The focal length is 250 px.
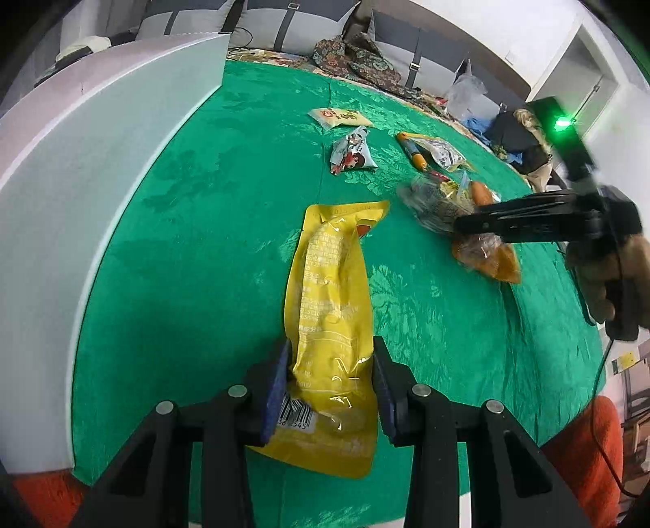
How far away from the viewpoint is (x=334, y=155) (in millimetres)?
226

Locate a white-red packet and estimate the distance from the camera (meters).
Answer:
(354, 152), 0.220 meters

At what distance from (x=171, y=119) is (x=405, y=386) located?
0.303 m

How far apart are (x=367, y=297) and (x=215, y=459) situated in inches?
4.11

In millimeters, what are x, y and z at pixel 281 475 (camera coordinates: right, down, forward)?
(-24, 101, 98)

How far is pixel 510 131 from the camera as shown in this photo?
0.957 m

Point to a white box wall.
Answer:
[81, 171]

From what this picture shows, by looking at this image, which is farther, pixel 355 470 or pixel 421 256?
pixel 421 256

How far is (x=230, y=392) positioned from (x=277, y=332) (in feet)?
0.216

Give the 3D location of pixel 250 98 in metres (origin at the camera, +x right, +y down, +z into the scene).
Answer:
(-0.112, -0.261, 0.282)

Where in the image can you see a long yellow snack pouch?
(331, 301)

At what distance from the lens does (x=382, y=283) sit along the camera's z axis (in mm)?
179

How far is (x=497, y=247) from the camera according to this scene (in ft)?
0.693

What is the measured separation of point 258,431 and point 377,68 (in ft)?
4.246

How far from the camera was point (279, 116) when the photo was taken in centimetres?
26.8

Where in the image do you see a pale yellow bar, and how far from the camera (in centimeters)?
[339, 117], 28.2 centimeters

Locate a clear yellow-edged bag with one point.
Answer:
(441,152)

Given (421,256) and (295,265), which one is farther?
(421,256)

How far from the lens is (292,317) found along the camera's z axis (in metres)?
0.140

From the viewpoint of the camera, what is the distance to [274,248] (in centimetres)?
16.5

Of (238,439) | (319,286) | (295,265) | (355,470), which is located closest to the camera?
(238,439)

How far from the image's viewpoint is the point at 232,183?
0.185m
